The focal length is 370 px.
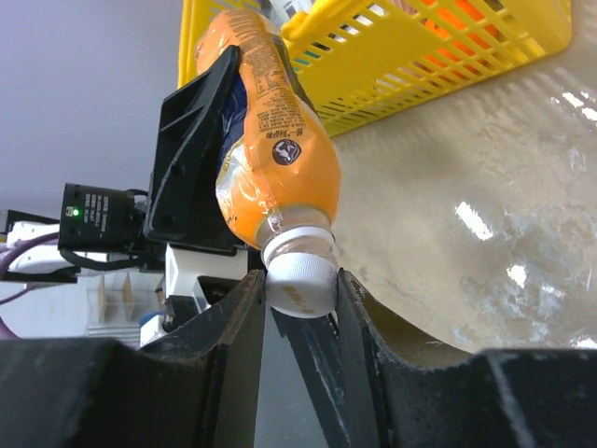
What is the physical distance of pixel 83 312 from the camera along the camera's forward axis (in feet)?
7.341

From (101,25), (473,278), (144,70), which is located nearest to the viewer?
(473,278)

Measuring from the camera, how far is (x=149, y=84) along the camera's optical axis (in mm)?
660

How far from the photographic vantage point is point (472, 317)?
39.6cm

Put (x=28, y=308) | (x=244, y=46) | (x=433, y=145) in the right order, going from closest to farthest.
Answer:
(x=244, y=46) → (x=433, y=145) → (x=28, y=308)

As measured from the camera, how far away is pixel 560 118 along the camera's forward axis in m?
0.344

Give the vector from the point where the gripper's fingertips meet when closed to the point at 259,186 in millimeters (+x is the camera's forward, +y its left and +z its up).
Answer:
(16, 19, 37)

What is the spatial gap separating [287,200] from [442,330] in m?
0.335

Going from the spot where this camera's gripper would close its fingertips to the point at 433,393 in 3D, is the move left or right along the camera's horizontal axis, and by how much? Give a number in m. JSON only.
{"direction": "right", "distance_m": 0.016}

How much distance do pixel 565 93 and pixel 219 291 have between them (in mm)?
360

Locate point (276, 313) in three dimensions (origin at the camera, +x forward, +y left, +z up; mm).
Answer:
(689, 55, -156)

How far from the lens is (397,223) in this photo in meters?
0.488

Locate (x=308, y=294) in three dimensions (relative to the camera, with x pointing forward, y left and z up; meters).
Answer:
(0.145, -0.001, -0.026)

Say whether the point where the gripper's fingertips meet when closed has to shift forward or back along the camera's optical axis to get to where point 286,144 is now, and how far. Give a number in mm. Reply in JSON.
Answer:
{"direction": "forward", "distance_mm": 21}

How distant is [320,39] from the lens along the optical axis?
0.960 ft

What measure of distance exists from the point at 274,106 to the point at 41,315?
245.4cm

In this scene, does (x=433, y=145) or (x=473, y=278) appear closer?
(x=473, y=278)

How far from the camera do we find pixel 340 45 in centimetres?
31.2

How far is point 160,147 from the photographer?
249 millimetres

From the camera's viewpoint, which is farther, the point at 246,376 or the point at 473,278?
the point at 473,278

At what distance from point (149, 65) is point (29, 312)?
2.008 metres

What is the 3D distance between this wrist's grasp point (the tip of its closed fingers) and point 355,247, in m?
0.405

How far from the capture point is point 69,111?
637 millimetres

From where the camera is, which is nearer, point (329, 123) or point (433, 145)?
point (433, 145)

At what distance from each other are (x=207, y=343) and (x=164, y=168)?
0.200 metres

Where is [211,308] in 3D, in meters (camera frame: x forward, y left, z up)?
(0.098, 0.025, -0.021)

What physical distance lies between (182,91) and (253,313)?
20.3 cm
